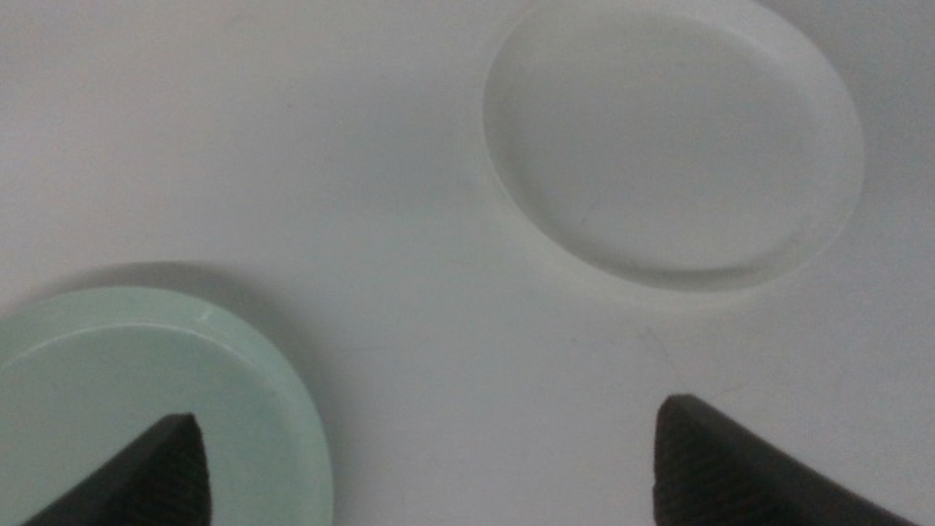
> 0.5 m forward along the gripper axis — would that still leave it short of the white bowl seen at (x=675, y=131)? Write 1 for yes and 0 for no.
0
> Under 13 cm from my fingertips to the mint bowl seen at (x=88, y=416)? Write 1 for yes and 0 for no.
0
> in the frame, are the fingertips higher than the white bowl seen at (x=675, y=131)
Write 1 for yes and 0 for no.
0.
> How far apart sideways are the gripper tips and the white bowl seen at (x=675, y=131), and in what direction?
That's 5.2 in to the right.
